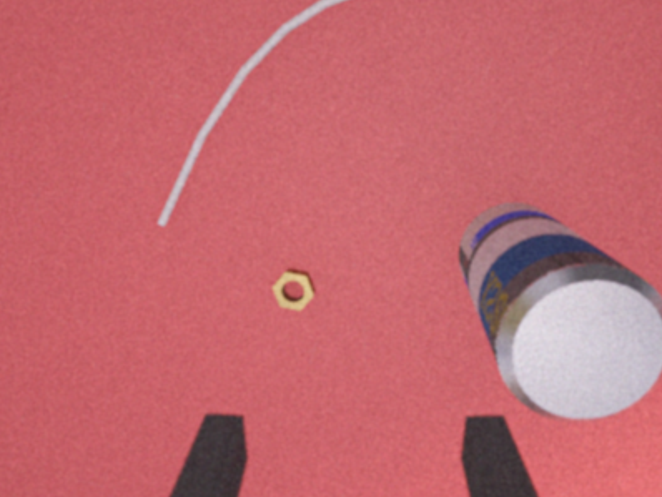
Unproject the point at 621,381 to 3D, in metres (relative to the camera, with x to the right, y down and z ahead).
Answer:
(0.089, 0.041, 0.172)

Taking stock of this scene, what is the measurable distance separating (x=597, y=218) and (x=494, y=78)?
0.286ft

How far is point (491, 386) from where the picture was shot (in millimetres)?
318

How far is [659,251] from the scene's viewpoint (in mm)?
292

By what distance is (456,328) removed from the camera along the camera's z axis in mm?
313

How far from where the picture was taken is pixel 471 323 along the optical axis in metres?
0.311

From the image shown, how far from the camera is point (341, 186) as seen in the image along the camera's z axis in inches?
11.95

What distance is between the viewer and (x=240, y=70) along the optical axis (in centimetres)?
29.3

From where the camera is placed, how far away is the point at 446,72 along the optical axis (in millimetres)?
286

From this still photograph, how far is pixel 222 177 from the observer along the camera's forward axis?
310 mm

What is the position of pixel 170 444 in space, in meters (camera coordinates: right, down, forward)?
(-0.098, 0.121, 0.350)
